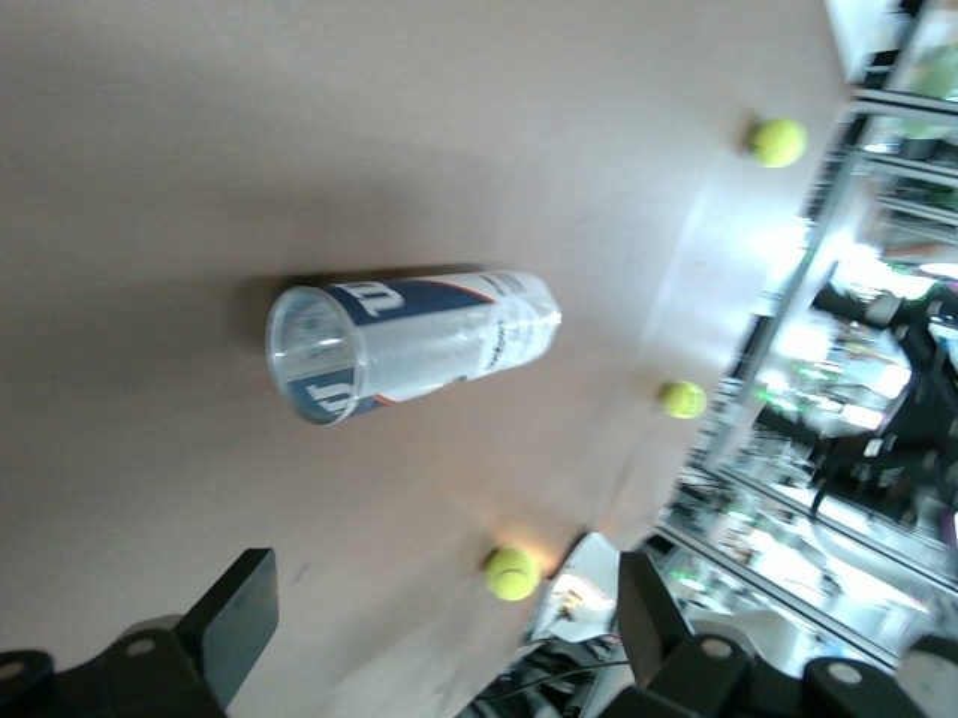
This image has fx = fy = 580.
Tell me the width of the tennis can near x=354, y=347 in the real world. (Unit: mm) About 70 mm
